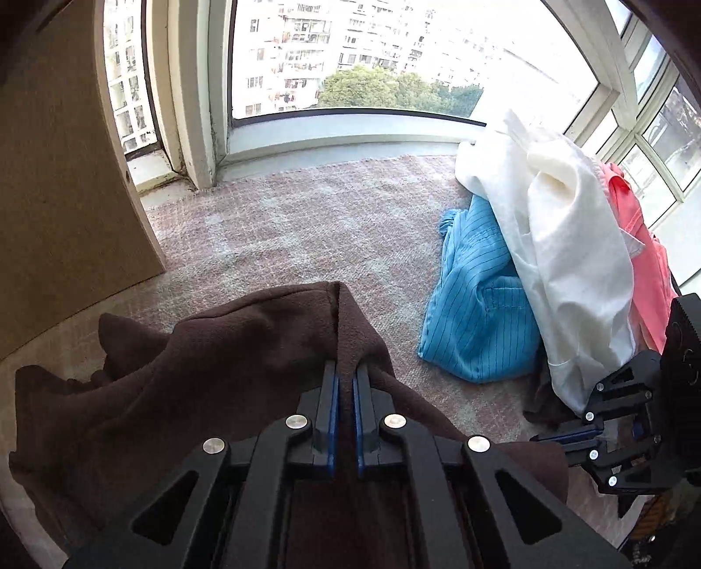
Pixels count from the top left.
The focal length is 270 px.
Of the blue striped garment located at (473, 324) and the brown garment located at (197, 371), the one with the larger depth is the blue striped garment.
The distance from the camera to pixel (260, 304) is 4 inches.
The z-distance from the camera to pixel (333, 498) is 3 inches.
Measured from the camera, the table located at (306, 219) is 6 inches away.
The range from the camera to pixel (356, 332) is 4 inches.
